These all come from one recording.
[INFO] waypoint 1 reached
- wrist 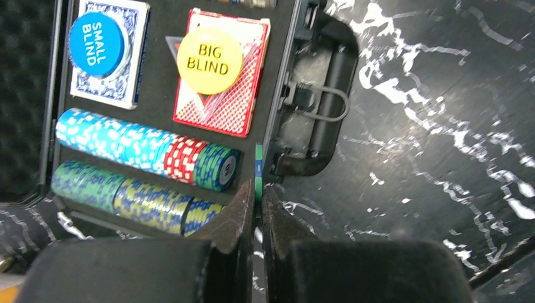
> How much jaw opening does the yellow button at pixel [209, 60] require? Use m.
Around 0.051m
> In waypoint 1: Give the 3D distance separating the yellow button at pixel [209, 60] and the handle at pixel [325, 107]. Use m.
Around 0.106m
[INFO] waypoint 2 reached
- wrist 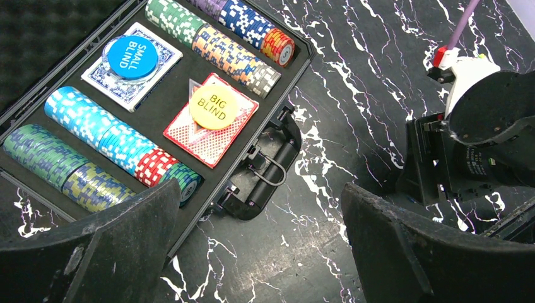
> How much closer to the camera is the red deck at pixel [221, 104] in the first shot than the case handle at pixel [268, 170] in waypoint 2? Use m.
0.116m
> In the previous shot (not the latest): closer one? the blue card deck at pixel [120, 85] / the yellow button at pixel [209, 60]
The yellow button
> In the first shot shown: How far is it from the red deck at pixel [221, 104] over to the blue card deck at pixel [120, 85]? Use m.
Around 0.095m
